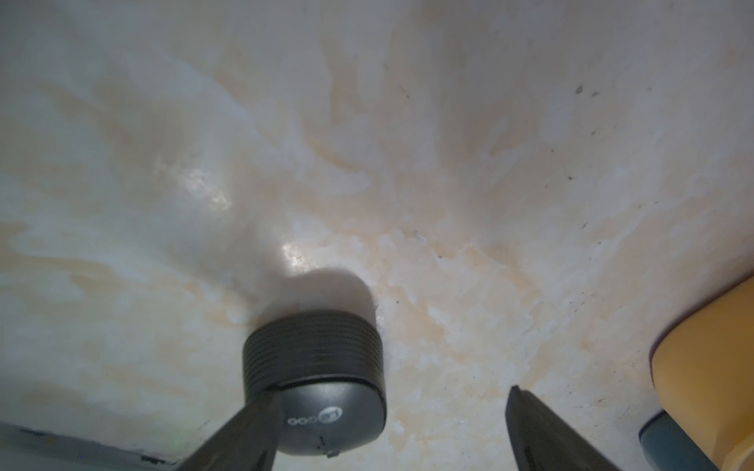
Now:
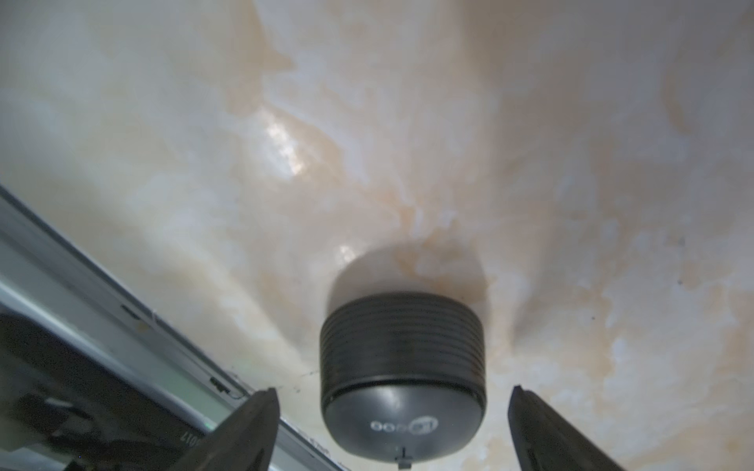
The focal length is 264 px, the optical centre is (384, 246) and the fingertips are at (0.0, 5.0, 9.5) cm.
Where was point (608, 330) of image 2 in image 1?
[416, 305]
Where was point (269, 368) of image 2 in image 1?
[164, 433]
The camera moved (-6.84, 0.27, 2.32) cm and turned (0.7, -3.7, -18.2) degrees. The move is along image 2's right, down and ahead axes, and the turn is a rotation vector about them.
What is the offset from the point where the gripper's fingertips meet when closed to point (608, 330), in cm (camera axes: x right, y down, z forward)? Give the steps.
Match in image 1: (416, 305)
Lens distortion: small
Without the rotation = (416, 305) rotated by (-0.7, 3.7, 18.2) degrees = (412, 319)
Disparity in x = 412 − 608 = -196 px
Pixels from centre = 412 − 384 = 28 px
Depth = (focal length × move right − pixels from centre × move ahead) ÷ disparity = (264 × (-6.84) − 28 × 2.32) ÷ (-196) = (-1805.76 − 64.96) ÷ (-196) = -1870.72 ÷ (-196) = 9.5 cm
Right of the camera ≈ 8.0 cm
Down from the camera ≈ 2.8 cm
From the fingertips = (right, down, depth) − fingertips = (8.0, 2.8, 9.5) − (0.0, 5.0, 9.5) = (8.0, -2.2, 0.0) cm
Between the fingers? no
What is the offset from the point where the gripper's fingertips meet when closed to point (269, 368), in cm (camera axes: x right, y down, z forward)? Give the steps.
Match in image 1: (164, 433)
Lens distortion: small
Without the rotation = (164, 433) rotated by (-0.7, 3.7, 18.2) degrees = (145, 355)
Disparity in x = 145 − 269 = -124 px
Pixels from centre = 145 − 384 = -239 px
Depth = (focal length × move right − pixels from centre × move ahead) ÷ disparity = (264 × (-6.84) − (-239) × 2.32) ÷ (-124) = (-1805.76 − (-554.48)) ÷ (-124) = -1251.28 ÷ (-124) = 10.1 cm
Right of the camera ≈ -4.4 cm
Down from the camera ≈ 4.4 cm
From the fingertips = (right, down, depth) − fingertips = (-4.4, 4.4, 10.1) − (0.0, 5.0, 9.5) = (-4.4, -0.6, 0.6) cm
Between the fingers? maybe
